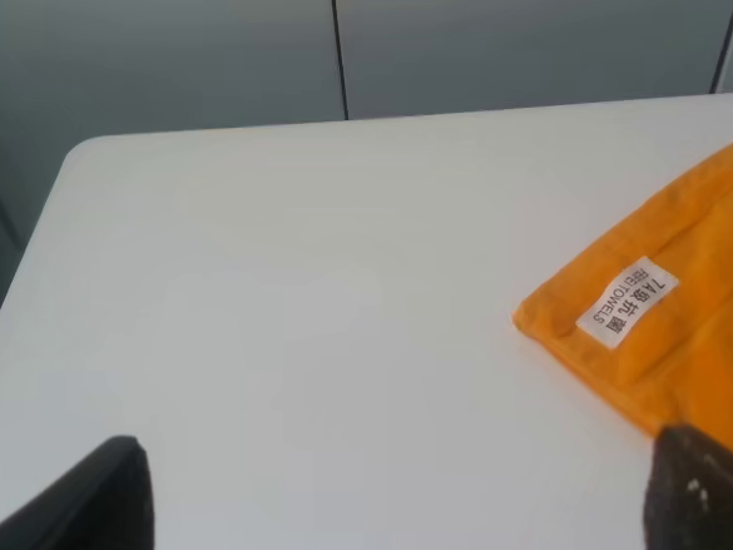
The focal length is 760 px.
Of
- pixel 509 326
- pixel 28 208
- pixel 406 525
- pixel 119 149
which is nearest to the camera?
pixel 406 525

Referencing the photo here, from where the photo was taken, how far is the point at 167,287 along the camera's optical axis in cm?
54.6

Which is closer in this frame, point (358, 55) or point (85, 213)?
point (85, 213)

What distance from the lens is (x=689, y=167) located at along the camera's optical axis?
0.606 metres

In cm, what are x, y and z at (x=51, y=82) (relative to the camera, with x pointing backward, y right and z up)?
(-77.6, -31.9, 19.6)

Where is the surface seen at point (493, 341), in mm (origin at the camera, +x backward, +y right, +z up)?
(-498, 83, -43)

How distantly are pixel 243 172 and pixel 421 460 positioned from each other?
11.88 inches

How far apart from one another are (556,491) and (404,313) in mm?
153

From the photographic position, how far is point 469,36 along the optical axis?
74.7 cm

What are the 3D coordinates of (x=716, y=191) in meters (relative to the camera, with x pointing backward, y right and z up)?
(-0.553, 0.251, 0.060)

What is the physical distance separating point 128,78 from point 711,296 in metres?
0.580

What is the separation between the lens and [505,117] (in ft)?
2.180

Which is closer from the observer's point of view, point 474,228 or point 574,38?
point 474,228

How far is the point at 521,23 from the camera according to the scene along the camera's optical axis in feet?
2.419

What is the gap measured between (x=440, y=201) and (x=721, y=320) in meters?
0.217

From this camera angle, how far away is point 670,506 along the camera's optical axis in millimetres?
102

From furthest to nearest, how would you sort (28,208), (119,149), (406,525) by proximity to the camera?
(28,208) > (119,149) > (406,525)

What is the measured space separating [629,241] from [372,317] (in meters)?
0.184

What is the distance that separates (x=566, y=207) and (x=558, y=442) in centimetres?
20.6

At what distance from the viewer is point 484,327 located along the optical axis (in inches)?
19.92

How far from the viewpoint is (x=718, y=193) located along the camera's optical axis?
55.3cm

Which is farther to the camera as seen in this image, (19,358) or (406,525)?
(19,358)

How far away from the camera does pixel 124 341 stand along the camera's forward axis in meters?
0.514
